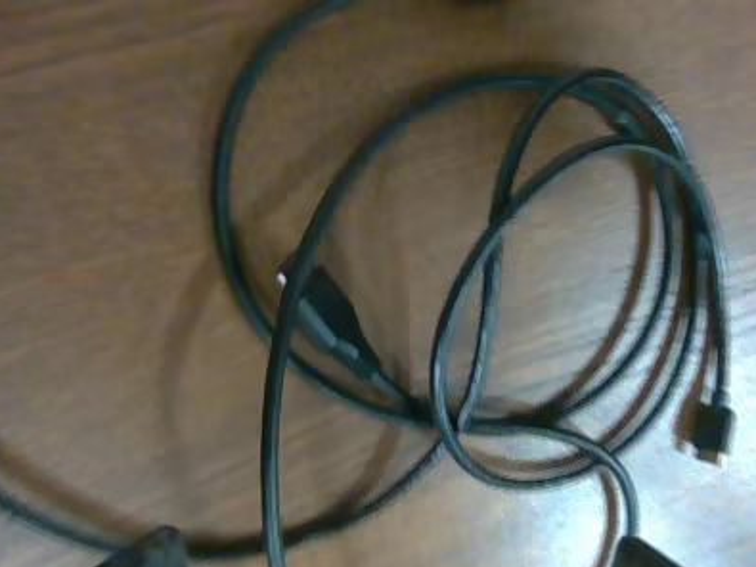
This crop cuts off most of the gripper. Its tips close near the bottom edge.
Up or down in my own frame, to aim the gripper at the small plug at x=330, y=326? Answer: Down.
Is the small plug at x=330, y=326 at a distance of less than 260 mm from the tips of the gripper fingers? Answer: Yes.
